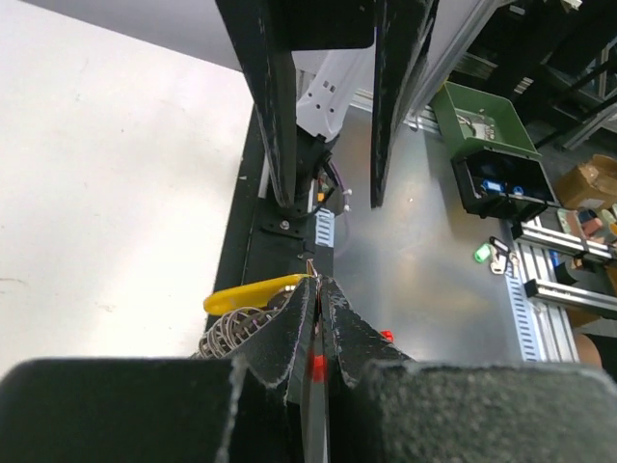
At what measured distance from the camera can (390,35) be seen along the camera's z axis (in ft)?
0.469

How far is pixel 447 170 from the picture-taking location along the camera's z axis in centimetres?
83.8

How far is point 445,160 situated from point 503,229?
18.0 centimetres

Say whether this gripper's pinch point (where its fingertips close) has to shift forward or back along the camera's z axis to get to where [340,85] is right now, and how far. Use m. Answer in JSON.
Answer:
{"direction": "forward", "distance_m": 0.351}

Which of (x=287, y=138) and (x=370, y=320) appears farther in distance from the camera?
(x=370, y=320)

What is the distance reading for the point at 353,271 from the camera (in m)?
0.642

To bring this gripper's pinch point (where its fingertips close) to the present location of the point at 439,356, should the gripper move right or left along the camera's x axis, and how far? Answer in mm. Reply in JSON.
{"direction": "right", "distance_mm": 190}

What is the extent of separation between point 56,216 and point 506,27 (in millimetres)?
2310

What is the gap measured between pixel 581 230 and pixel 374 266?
2067 mm

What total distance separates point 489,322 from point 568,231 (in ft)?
6.199

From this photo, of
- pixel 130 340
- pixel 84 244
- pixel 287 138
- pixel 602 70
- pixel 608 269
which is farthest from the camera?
pixel 602 70

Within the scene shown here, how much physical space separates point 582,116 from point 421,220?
1479 mm

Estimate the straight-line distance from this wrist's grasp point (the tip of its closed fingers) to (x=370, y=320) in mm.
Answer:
479

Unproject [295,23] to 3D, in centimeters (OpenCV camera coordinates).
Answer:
(-0.6, -9.2, 18.6)

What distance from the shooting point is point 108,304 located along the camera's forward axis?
0.505 metres

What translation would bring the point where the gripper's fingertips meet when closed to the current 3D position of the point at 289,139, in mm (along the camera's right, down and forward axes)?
(-13, -59, 30)

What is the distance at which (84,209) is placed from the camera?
1.829 ft

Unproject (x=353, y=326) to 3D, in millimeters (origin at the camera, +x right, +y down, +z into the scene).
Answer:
(11, 22, 97)

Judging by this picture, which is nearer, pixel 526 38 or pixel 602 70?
pixel 602 70

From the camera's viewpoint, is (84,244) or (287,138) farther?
(84,244)

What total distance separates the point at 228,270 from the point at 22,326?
0.779ft

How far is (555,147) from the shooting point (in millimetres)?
2541

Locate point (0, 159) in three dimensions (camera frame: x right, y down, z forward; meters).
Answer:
(-0.401, -0.094, 0.558)

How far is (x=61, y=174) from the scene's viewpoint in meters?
0.573

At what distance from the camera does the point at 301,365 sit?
0.251 ft

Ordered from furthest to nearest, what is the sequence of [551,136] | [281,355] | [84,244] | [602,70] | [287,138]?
[551,136]
[602,70]
[84,244]
[287,138]
[281,355]

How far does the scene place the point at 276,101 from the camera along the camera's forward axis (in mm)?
160
